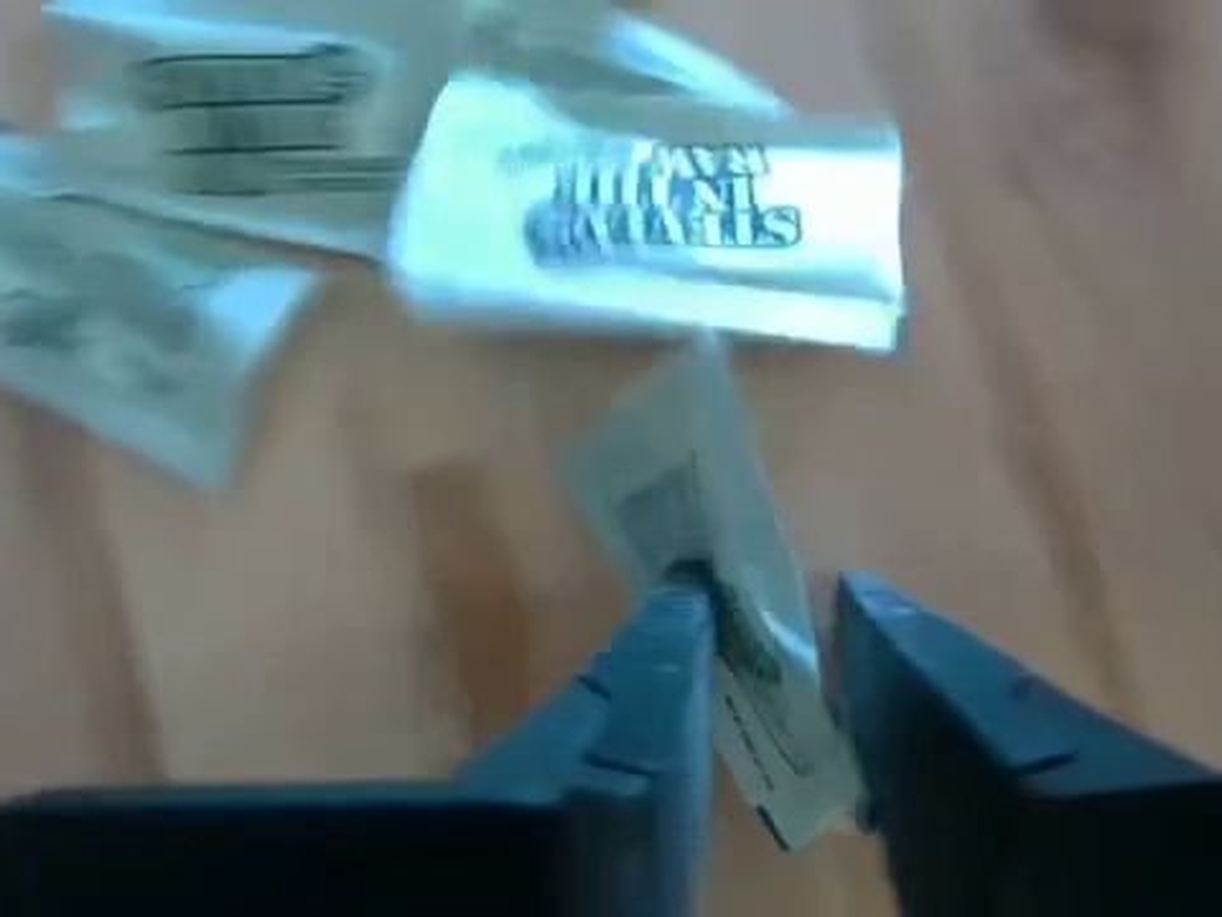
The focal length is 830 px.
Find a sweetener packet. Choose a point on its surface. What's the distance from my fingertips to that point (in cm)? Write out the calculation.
Where the fingertips would meet: pixel (783, 603), depth ≈ 10.9 cm
Sweetener packet: pixel (617, 212), depth ≈ 8.5 cm
Forward = object depth − fingertip depth = 8.5 − 10.9 = -2.4 cm
Right of the fingertips ≈ -1.9 cm
Down from the fingertips ≈ -4.4 cm
Straight-line distance = √(forward² + right² + down²) = √((-2.4)² + (-1.9)² + (-4.4)²) = 5.4 cm
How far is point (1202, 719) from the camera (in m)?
0.089
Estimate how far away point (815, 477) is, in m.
0.090
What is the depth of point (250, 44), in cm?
8.9
